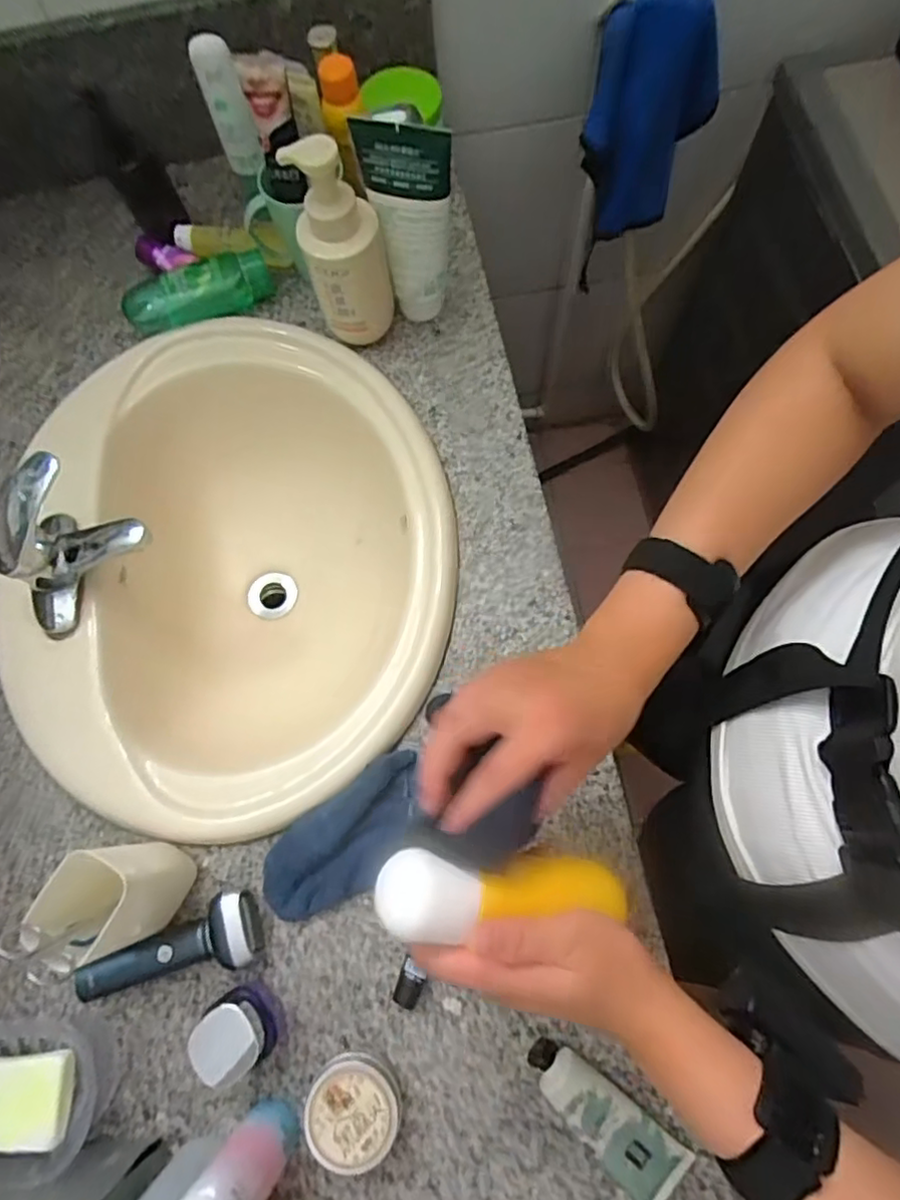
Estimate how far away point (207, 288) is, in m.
0.680
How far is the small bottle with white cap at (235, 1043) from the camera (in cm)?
47.9
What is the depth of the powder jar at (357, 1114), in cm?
46.9
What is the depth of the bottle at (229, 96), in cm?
63.0
